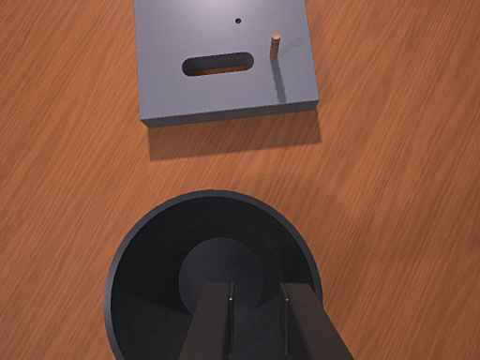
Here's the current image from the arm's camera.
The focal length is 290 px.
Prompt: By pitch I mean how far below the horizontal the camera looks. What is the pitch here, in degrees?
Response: 82

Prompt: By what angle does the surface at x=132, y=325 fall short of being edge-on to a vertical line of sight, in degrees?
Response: 26

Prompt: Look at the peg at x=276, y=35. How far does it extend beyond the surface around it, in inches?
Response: 1

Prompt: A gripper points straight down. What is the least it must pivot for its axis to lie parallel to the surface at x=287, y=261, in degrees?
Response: 29

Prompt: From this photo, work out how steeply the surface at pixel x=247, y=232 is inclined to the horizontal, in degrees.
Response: 57

